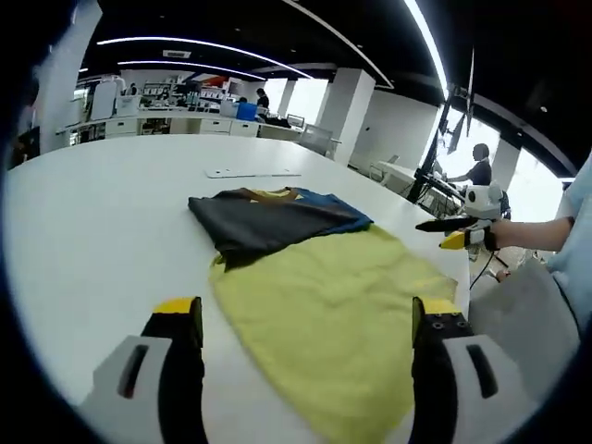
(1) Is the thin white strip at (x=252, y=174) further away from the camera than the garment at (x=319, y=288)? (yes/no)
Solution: yes
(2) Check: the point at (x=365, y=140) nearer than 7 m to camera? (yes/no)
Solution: yes
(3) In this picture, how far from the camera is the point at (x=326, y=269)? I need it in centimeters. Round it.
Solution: ~25 cm
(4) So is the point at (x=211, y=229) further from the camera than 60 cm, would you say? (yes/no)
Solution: no
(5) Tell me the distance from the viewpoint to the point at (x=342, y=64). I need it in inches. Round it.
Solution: ~143 in
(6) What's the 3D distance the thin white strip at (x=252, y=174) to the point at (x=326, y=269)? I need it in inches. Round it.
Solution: ~13 in
